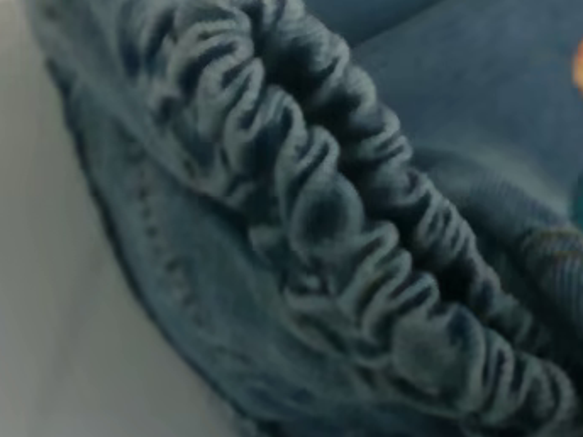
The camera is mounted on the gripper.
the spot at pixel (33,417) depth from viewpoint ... 30.7 centimeters
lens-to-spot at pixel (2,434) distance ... 30.2 centimeters
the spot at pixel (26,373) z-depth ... 31.0 centimeters
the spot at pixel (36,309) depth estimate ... 31.6 centimeters
